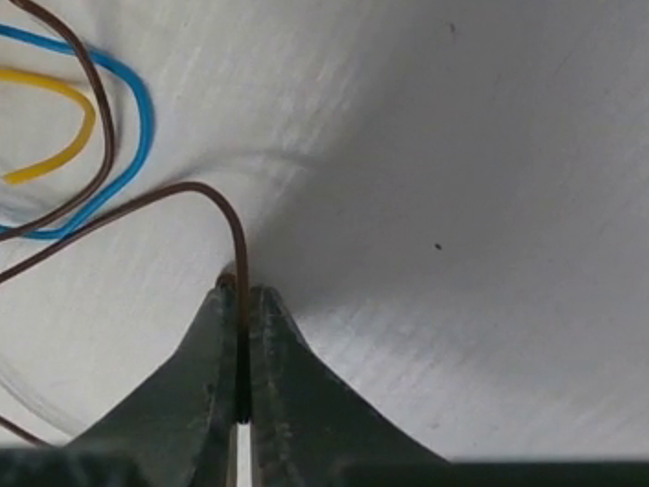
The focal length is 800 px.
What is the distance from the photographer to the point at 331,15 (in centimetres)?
11.9

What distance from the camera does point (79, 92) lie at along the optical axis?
138 mm

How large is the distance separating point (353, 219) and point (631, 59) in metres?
0.049

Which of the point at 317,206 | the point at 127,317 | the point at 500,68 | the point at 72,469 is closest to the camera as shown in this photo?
the point at 72,469

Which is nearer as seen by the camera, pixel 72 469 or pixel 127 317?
pixel 72 469

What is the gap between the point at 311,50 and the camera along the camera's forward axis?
0.402 ft

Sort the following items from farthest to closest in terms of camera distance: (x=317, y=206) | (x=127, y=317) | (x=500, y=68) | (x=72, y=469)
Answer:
(x=127, y=317) > (x=317, y=206) > (x=500, y=68) > (x=72, y=469)

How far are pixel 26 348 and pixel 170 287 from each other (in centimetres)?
4.5

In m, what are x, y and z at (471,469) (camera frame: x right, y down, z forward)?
(0.006, 0.009, 0.034)

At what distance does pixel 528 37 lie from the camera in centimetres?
11.3

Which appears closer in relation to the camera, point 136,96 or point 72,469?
point 72,469

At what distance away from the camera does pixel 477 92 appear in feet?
0.390

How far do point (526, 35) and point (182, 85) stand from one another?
0.183 feet

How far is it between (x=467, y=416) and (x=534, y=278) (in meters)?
0.033

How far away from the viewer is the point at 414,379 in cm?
14.9

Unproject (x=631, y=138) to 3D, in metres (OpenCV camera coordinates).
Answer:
(0.043, -0.015, 0.116)

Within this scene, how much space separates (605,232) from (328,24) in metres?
0.053

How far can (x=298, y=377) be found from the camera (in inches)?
3.83

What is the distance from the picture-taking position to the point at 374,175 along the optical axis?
130mm

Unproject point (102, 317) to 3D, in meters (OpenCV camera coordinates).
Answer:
(-0.047, 0.015, 0.164)

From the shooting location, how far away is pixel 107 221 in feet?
0.491

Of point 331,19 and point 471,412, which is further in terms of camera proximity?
point 471,412

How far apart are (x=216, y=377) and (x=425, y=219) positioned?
0.050 metres
